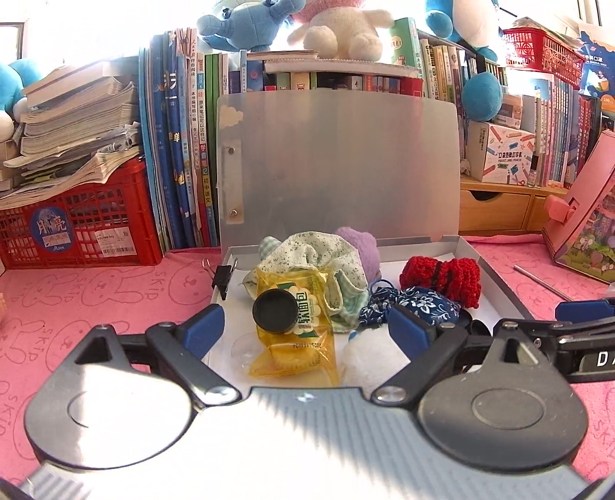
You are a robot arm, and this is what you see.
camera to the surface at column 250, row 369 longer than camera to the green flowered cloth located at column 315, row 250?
No.
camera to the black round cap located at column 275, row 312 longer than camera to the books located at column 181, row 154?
No.
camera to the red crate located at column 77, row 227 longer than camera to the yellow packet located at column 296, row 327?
Yes.
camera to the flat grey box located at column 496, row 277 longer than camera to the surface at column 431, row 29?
No.
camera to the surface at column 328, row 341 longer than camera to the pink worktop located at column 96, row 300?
No.
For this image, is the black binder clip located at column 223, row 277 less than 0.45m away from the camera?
Yes.
